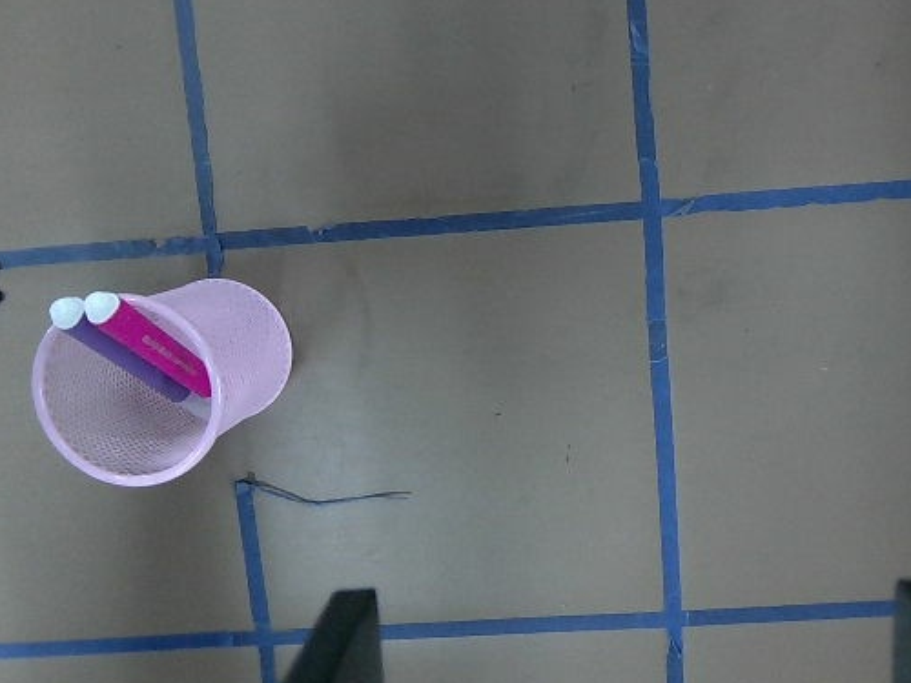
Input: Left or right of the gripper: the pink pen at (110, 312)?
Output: Confirmed: left.
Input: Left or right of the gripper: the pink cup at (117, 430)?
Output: Confirmed: left.
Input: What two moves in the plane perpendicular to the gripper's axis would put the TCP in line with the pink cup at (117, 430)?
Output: Move 0.240 m left and 0.038 m down.
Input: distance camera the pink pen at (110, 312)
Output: 0.365 m or so.
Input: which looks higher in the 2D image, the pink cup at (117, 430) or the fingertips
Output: The pink cup at (117, 430) is higher in the 2D image.
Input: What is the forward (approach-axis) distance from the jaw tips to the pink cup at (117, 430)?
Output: 0.263 m in the pointing direction.
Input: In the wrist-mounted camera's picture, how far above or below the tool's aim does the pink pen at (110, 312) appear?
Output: You need 0.029 m up.
